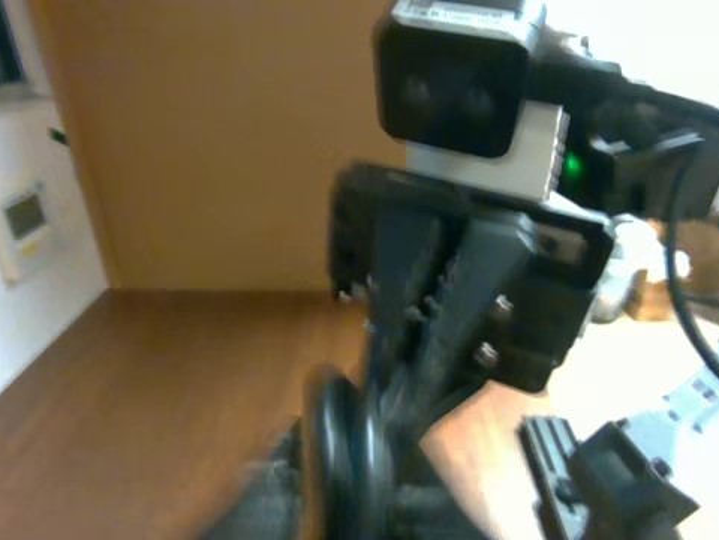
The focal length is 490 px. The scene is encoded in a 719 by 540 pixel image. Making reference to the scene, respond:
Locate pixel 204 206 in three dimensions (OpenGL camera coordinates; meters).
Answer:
(-0.291, 0.120, -0.913)

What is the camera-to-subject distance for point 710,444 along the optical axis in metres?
0.362

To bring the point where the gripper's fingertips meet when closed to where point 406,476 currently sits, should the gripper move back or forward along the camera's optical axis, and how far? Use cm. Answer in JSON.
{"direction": "back", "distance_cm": 2.2}

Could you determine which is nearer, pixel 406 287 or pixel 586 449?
pixel 406 287

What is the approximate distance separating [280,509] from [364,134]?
32.55 inches

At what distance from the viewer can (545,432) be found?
1.990 feet

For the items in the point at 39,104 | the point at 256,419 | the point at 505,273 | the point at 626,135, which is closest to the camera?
the point at 505,273

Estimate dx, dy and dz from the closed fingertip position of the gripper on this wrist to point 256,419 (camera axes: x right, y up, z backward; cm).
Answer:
(-13.9, -16.9, -56.5)

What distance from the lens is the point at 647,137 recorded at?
0.216 m

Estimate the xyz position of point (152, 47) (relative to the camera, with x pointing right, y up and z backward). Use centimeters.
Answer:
(-34.3, 36.8, -79.8)

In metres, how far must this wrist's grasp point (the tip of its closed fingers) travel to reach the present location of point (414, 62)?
0.103

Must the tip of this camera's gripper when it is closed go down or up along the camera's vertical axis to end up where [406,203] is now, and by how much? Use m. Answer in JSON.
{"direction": "up", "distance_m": 0.057}

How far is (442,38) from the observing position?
12.9 centimetres

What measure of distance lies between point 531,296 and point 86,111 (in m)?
0.908

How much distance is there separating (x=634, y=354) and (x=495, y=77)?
2207 millimetres

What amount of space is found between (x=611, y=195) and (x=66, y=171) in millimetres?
911

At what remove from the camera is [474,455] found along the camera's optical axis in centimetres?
60.4

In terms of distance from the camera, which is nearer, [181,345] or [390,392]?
[390,392]

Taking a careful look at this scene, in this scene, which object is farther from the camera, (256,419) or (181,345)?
(181,345)

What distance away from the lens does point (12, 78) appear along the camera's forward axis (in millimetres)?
826

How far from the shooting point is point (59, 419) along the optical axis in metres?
0.660

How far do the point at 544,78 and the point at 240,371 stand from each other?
69.6 centimetres

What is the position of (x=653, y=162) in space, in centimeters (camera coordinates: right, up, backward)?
(13.3, 4.8, -21.8)

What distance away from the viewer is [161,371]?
2.477 feet

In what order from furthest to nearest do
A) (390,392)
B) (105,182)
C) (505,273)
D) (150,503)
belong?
(105,182)
(150,503)
(505,273)
(390,392)

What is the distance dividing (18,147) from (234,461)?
1.919ft

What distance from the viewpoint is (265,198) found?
0.903 meters
